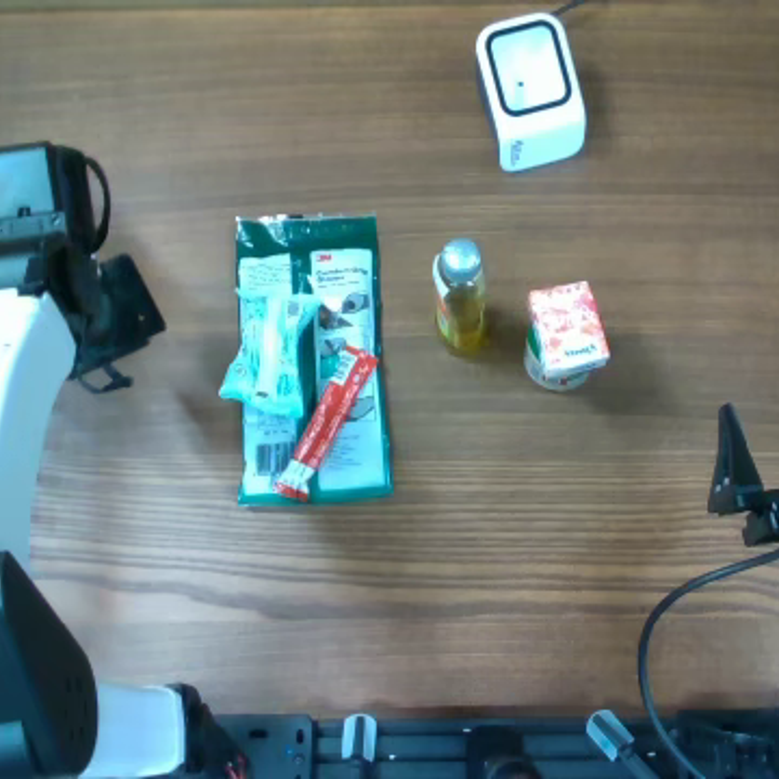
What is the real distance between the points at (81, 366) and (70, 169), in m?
0.158
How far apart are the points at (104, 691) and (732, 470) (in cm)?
43.2
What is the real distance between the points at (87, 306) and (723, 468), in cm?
45.7
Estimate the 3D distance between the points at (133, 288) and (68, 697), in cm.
36.8
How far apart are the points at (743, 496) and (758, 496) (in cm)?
1.0
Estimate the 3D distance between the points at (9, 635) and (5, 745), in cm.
6.0
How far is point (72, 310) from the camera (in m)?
0.580
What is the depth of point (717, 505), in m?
0.716
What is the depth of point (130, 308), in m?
0.747
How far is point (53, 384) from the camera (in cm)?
54.7
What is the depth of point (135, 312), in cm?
74.8
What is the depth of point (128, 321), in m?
0.747
